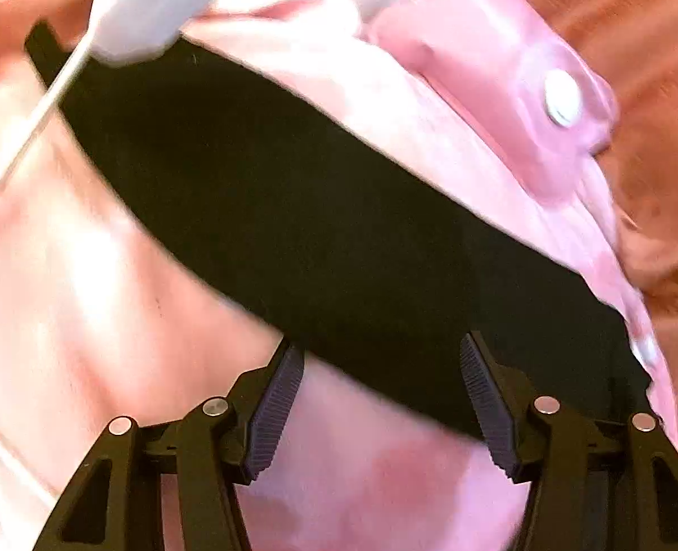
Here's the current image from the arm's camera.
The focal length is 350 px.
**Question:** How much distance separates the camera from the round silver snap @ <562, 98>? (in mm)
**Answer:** 227 millimetres

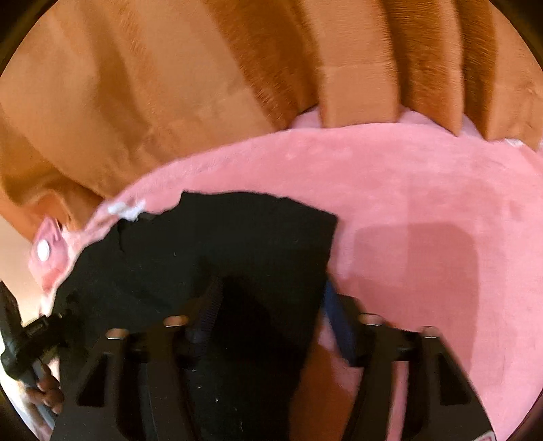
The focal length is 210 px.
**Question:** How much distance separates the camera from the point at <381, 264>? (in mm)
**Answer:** 120 millimetres

